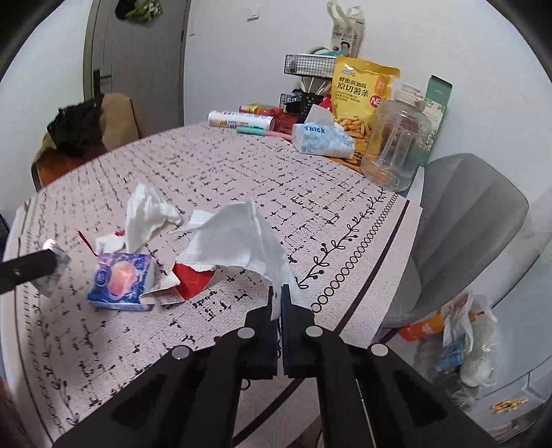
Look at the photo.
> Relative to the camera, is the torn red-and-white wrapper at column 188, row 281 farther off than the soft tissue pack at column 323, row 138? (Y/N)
N.
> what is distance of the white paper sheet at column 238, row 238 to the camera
143 millimetres.
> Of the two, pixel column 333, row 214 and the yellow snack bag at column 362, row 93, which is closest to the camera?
Pixel column 333, row 214.
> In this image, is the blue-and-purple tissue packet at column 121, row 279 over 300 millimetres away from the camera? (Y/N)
N.
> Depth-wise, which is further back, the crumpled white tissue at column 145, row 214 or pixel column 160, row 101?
Pixel column 160, row 101.
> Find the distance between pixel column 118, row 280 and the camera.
155 millimetres.
